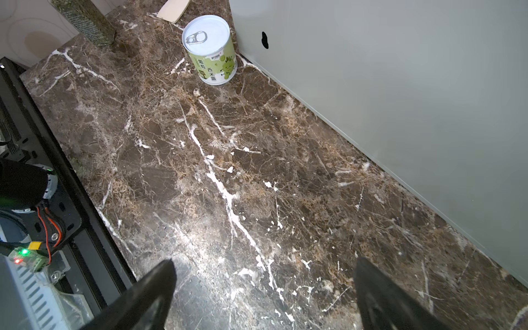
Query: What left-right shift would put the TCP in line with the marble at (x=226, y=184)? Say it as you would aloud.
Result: left five centimetres
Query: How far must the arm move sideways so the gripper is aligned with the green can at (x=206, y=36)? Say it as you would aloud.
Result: left eight centimetres
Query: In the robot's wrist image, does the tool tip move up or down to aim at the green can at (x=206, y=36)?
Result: up
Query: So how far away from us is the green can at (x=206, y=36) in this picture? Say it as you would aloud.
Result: twenty-eight centimetres
